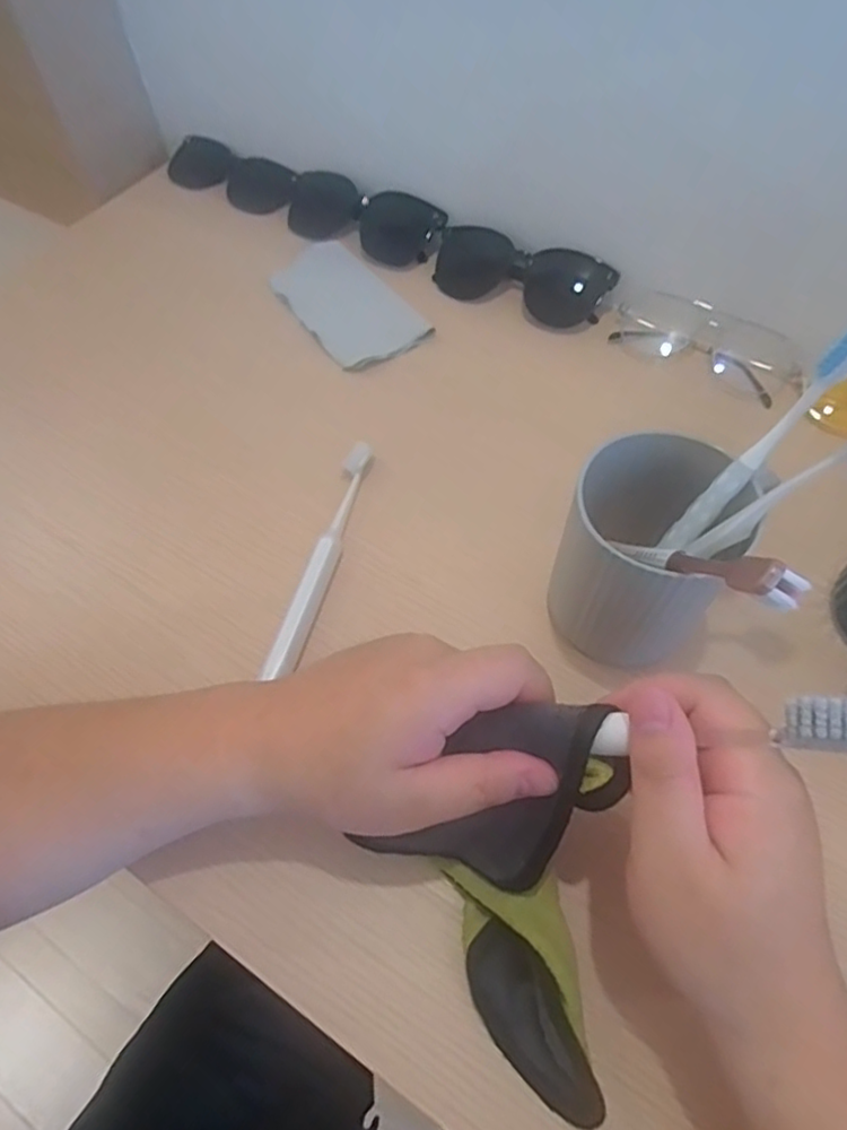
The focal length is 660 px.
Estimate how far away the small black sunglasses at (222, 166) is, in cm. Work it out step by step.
Edge pixels: (172, 156), (291, 199)
Physical size ~ 11.3 cm
Apparent size = sqrt((291 - 172)**2 + (199 - 156)**2) = 127 px
Distance from the camera = focal length * physical size / apparent size = 660 * 11.3 / 127 = 58.7 cm
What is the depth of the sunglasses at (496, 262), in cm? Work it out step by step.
Edge pixels: (442, 237), (612, 291)
Physical size ~ 13.8 cm
Apparent size = sqrt((612 - 442)**2 + (291 - 237)**2) = 178 px
Distance from the camera = focal length * physical size / apparent size = 660 * 13.8 / 178 = 51.2 cm
